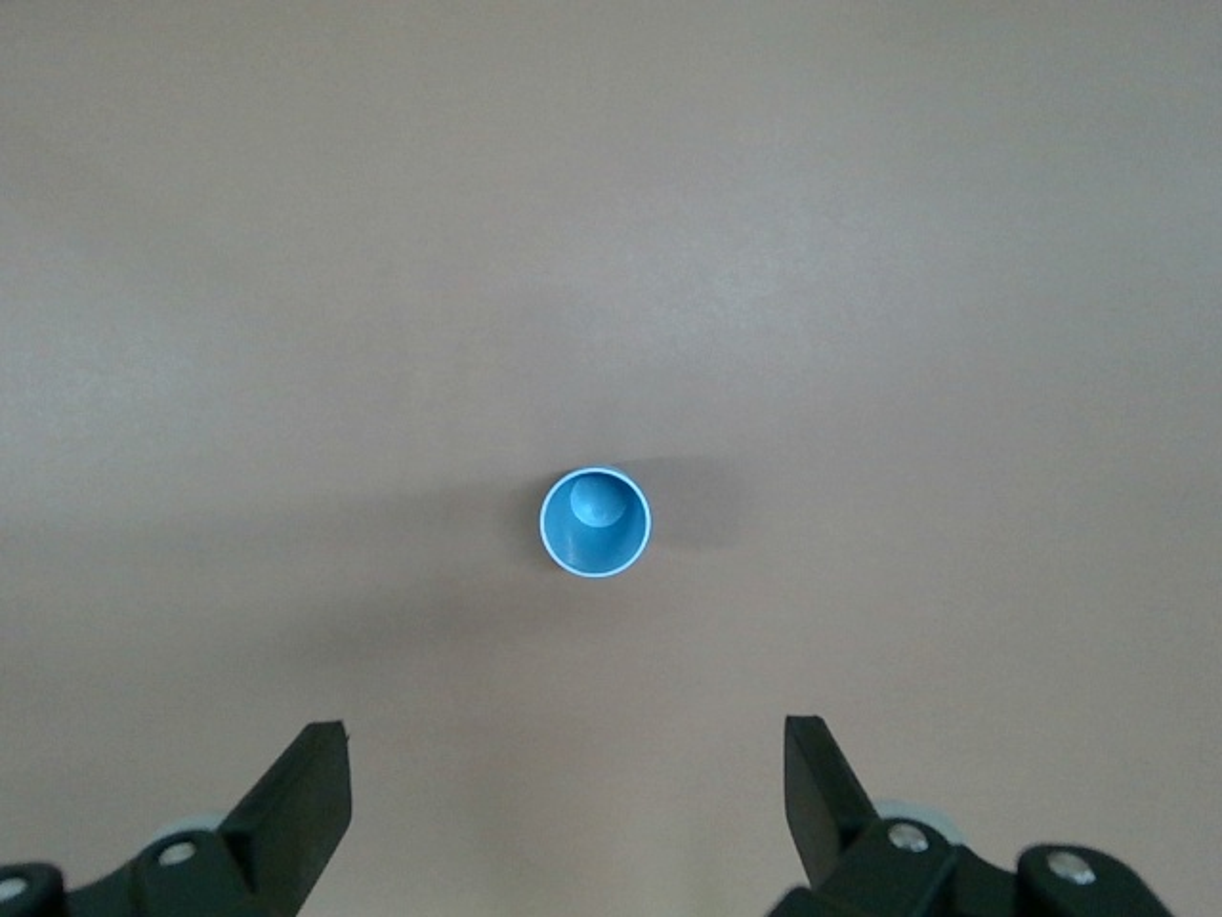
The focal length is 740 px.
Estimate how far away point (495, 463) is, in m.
0.621
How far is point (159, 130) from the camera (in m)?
0.591
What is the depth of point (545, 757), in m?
0.653
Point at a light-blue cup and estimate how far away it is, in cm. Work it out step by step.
Pixel: (596, 520)
Endpoints: (541, 522), (650, 522)
Size in the image = 650 − 541 = 109 px
Actual size ≈ 8.6 cm
Depth = focal length × actual size / size in the image = 740 × 8.6 / 109 = 58.4 cm
